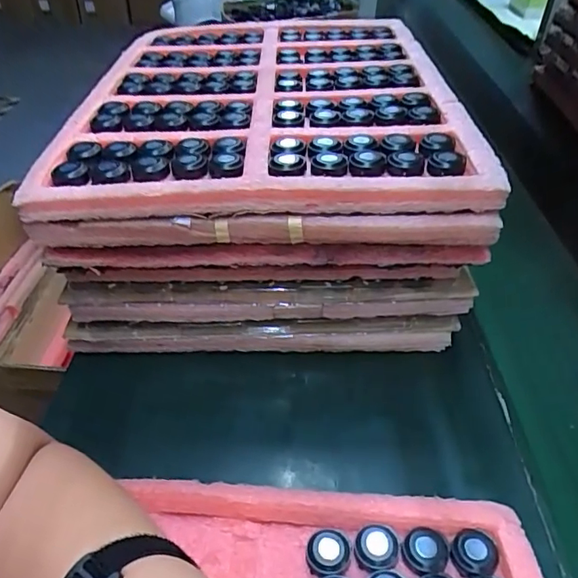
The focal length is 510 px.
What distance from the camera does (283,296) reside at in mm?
463

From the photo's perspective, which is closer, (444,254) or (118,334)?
(444,254)

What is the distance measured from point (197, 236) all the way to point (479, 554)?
301 mm

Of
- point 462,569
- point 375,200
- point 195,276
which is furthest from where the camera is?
point 195,276

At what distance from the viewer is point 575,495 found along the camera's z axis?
1.356 feet

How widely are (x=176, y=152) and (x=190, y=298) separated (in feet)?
0.419

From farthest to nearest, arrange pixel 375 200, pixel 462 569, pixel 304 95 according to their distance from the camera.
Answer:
pixel 304 95 → pixel 375 200 → pixel 462 569

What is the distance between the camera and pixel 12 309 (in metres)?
0.885

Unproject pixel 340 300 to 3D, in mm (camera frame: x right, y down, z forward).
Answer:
(46, 11, 463)

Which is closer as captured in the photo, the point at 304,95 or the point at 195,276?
the point at 195,276

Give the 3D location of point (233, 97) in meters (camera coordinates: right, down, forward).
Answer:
(-0.058, -0.201, 0.544)

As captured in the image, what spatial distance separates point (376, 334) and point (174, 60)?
439mm

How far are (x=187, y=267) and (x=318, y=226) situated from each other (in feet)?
0.403

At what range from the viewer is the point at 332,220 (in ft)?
1.292

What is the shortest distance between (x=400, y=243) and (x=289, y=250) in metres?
0.090

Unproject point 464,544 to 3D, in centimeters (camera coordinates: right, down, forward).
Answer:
(11.6, 16.9, 33.5)

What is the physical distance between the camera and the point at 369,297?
1.514 feet

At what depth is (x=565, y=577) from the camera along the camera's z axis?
353 mm

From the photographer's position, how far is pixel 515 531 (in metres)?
0.339

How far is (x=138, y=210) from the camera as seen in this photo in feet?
1.291

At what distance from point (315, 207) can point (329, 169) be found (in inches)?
1.49

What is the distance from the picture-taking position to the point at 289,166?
414 millimetres

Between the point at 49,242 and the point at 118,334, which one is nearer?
the point at 49,242
